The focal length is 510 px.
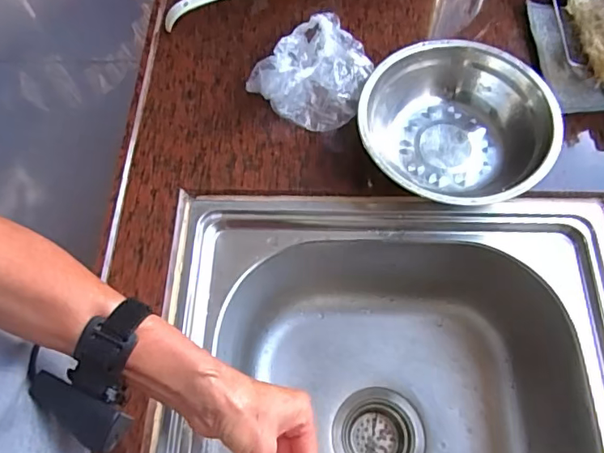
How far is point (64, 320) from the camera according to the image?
1.133 feet

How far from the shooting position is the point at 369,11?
2.061 ft

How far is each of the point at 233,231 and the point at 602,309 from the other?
0.369 meters

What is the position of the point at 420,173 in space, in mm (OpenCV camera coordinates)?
(122, -55, 520)

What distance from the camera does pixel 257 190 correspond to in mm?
523

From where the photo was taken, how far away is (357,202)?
1.698 ft

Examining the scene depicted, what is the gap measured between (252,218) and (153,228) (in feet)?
0.324

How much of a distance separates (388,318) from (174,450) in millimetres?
323

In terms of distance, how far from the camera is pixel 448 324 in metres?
0.659

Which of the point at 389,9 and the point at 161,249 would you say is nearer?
the point at 161,249

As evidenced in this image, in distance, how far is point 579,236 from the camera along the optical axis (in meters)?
0.501

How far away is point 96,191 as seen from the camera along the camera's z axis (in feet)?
8.342

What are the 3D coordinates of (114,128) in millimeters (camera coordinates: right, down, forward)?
(-883, -463, 2374)

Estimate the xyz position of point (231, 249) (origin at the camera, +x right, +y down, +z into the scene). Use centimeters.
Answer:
(-7.2, 2.3, 52.4)

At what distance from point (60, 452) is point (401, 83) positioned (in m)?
0.443

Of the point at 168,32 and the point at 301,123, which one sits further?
the point at 168,32

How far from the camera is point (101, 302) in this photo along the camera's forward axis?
1.164 ft

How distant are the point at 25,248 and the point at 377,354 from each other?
44.8 centimetres

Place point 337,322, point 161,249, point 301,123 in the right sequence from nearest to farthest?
1. point 161,249
2. point 301,123
3. point 337,322

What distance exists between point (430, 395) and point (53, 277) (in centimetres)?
47.2

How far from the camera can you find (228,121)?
1.826 feet

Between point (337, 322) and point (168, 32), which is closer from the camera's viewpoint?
point (168, 32)

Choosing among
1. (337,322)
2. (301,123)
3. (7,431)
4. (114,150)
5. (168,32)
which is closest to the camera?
(7,431)
